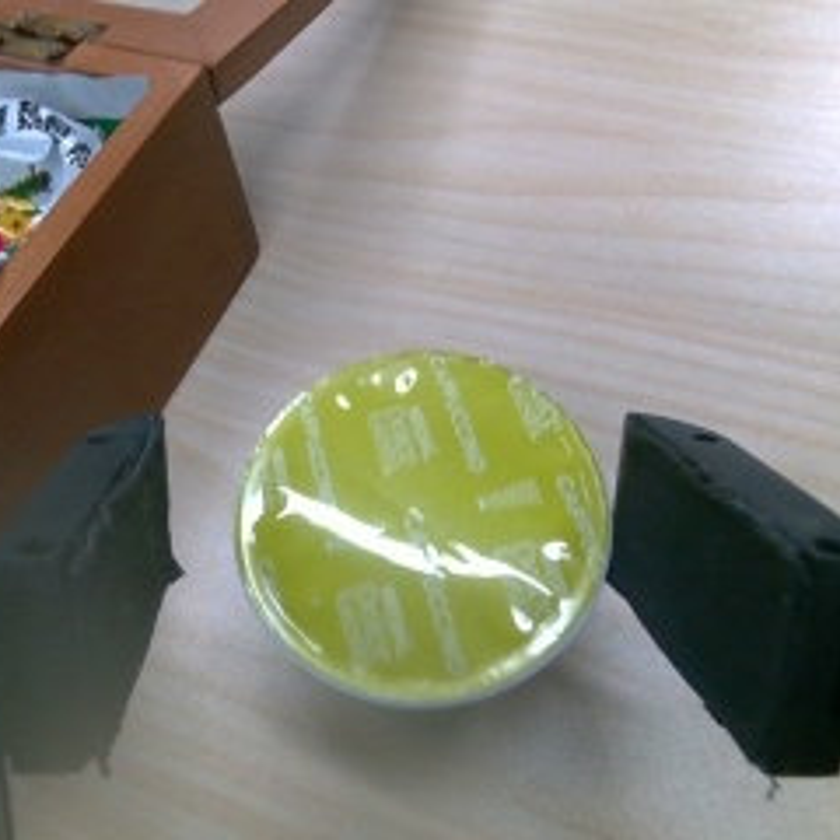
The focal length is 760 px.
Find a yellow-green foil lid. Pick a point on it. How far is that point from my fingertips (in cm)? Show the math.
Where the fingertips would meet: at (384, 463), depth ≈ 11.2 cm
Yellow-green foil lid: at (418, 526), depth ≈ 8.9 cm
Ahead = object depth - fingertip depth = 8.9 - 11.2 = -2.3 cm
Right of the fingertips ≈ 0.2 cm
Down from the fingertips ≈ 0.6 cm
Total distance = √(ahead² + right² + down²) = √((-2.3)² + 0.2² + 0.6²) = 2.4 cm
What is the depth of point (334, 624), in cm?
8.7
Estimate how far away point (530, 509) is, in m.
0.090
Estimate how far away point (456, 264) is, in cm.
17.4
